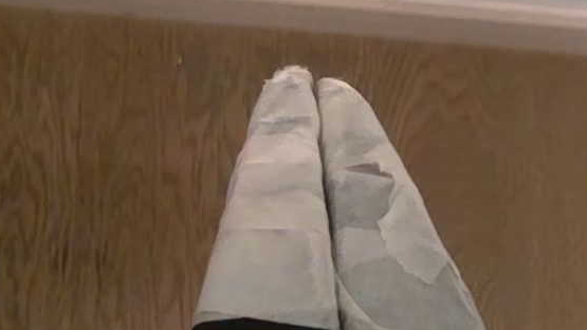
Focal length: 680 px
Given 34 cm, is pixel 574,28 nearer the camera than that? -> No.
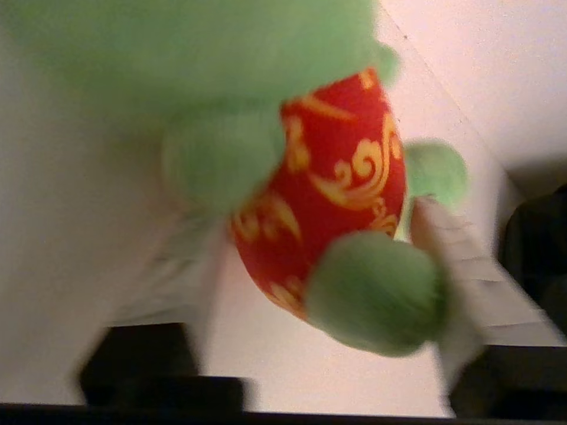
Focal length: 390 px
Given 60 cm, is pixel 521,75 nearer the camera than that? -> Yes.
